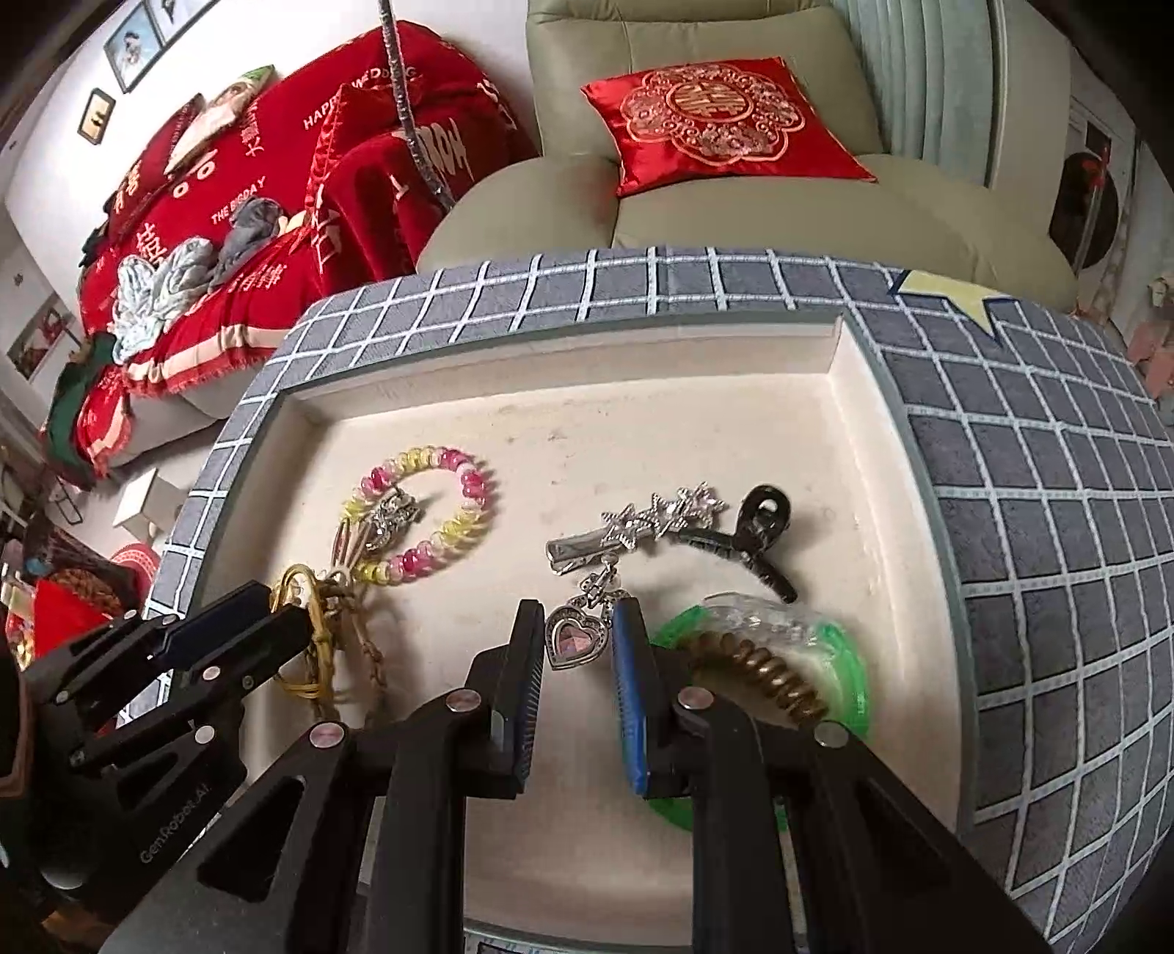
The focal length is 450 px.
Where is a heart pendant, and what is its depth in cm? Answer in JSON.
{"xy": [577, 637], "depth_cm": 13.0}
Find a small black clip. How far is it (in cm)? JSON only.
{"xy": [764, 514], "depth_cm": 13.4}
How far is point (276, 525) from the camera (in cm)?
20.1
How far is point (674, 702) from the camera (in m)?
0.078
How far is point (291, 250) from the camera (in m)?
0.748
